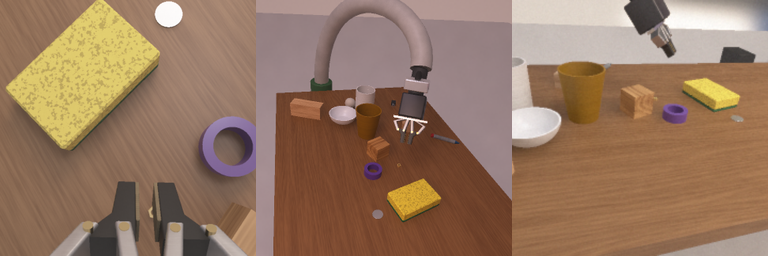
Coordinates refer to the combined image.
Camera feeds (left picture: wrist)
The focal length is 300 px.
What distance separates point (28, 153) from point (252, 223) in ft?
0.63

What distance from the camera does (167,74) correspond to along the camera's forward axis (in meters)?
0.27

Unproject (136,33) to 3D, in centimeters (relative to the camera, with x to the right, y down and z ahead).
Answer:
(0.7, -7.9, 25.0)

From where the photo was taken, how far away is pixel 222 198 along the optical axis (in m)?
0.26

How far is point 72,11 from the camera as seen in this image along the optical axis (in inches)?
11.31

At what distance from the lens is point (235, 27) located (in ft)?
0.91

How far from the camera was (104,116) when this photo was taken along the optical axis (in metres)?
0.26

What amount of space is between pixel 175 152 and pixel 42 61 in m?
0.14

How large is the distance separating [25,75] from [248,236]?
21.2 cm

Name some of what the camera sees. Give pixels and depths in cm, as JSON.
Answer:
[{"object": "coin", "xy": [168, 14], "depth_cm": 27.9}, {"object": "sponge", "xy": [84, 75], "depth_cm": 24.7}]

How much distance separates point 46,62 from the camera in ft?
0.82

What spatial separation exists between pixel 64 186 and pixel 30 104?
7.7cm

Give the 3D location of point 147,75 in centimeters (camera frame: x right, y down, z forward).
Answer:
(1.8, -4.8, 27.0)

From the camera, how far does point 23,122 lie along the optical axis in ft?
0.90

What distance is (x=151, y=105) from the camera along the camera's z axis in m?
0.27
